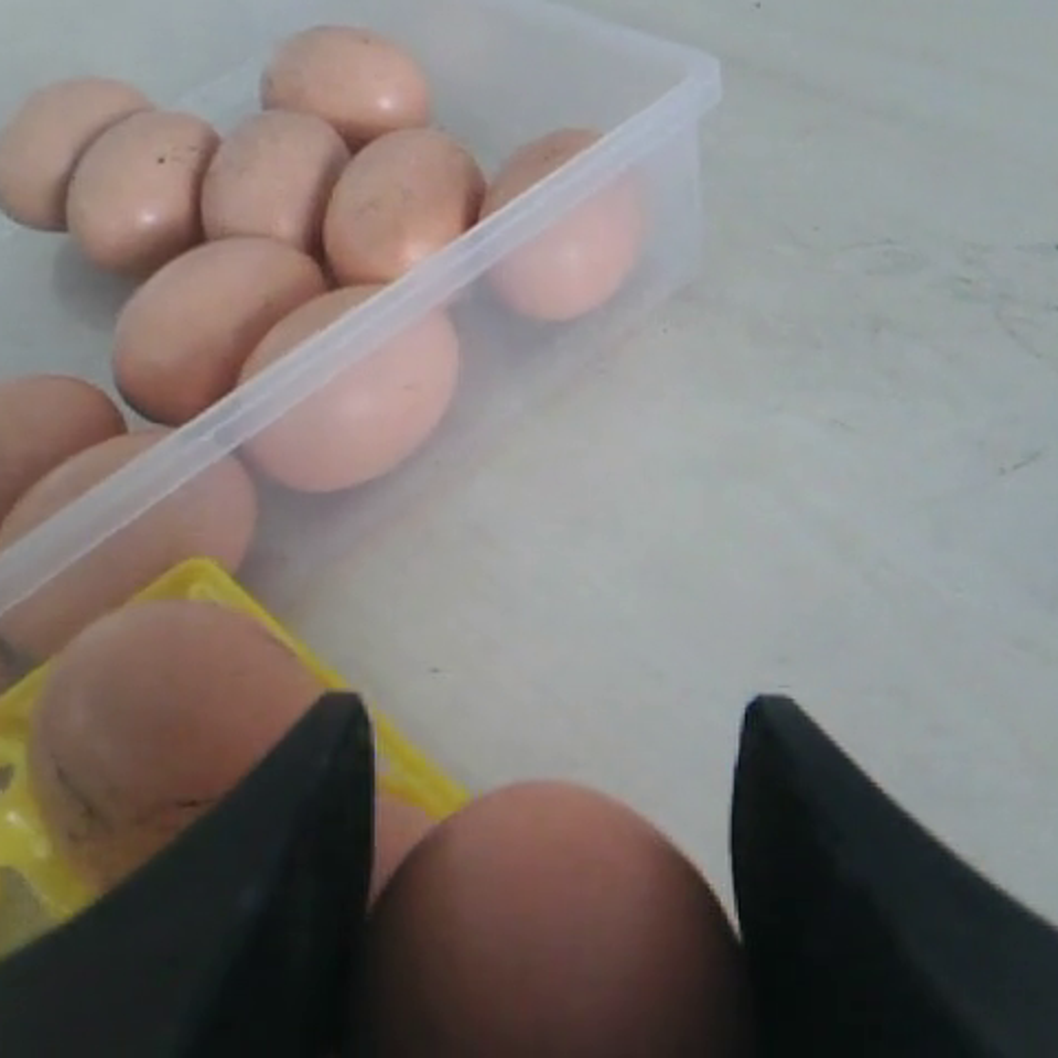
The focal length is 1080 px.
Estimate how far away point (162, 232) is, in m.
0.319
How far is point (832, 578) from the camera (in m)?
0.234
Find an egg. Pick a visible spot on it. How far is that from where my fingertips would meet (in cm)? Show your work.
Where the fingertips would meet: pixel (559, 772), depth ≈ 12.0 cm
Egg: pixel (192, 325), depth ≈ 26.7 cm
Ahead = object depth − fingertip depth = 26.7 − 12.0 = 14.7 cm
Right of the fingertips ≈ -9.0 cm
Down from the fingertips ≈ -7.1 cm
Distance = √(ahead² + right² + down²) = √(14.7² + (-9.0)² + (-7.1)²) = 18.6 cm
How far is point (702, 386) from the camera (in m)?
0.280
